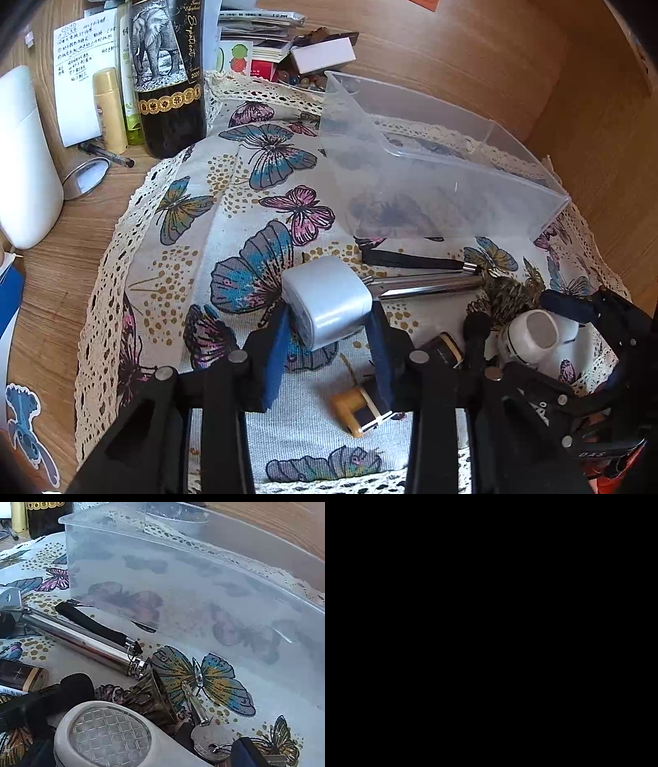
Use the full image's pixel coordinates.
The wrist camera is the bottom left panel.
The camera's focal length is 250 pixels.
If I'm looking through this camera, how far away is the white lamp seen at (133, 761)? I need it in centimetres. 8.5
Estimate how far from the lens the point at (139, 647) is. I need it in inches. 6.2
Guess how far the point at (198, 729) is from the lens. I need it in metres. 0.128
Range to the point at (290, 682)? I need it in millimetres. 168
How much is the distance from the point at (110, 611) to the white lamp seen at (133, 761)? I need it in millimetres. 133
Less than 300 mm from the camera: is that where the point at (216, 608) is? yes
